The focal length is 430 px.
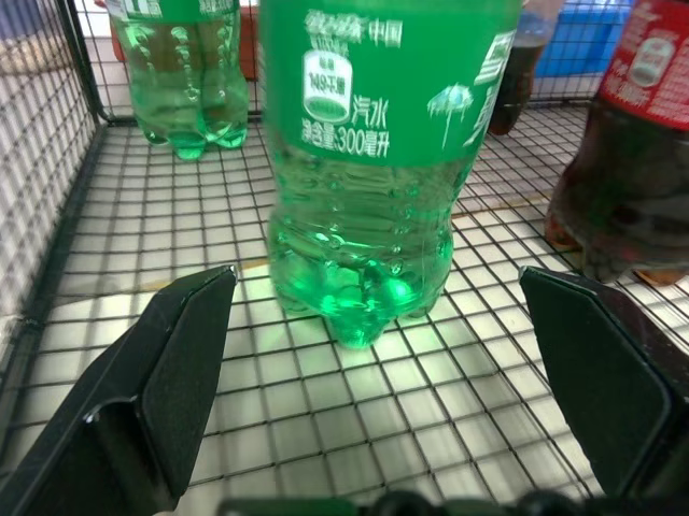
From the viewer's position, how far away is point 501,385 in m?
0.136

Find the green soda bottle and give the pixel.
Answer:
[378, 161]

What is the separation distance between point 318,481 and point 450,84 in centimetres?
10.1

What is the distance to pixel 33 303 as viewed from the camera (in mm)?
151

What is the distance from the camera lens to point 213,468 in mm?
111

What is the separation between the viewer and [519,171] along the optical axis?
25.5 centimetres

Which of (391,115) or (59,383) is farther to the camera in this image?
(59,383)

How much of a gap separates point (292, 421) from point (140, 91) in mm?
174

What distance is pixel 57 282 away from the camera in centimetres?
16.0

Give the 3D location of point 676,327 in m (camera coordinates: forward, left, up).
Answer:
(0.160, -0.127, -0.026)

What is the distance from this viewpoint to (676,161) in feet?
0.451

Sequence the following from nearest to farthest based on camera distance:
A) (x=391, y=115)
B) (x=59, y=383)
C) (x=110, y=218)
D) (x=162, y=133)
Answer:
(x=391, y=115), (x=59, y=383), (x=110, y=218), (x=162, y=133)

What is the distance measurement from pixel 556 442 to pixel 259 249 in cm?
12.8

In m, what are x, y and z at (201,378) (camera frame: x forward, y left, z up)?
(0.081, 0.027, -0.023)

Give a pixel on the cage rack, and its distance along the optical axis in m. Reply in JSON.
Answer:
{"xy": [245, 371], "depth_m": 0.135}

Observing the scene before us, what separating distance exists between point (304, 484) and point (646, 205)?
14.7 centimetres

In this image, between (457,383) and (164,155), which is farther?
(164,155)

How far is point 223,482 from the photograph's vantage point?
0.109 m

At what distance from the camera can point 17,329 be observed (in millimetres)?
142
